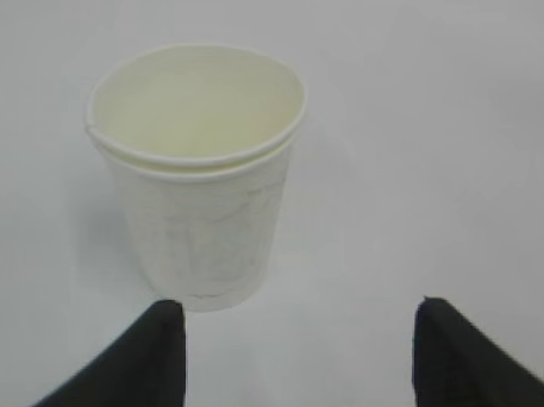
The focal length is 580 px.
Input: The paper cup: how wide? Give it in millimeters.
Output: 64 millimetres
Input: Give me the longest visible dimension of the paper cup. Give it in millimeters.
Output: 97 millimetres
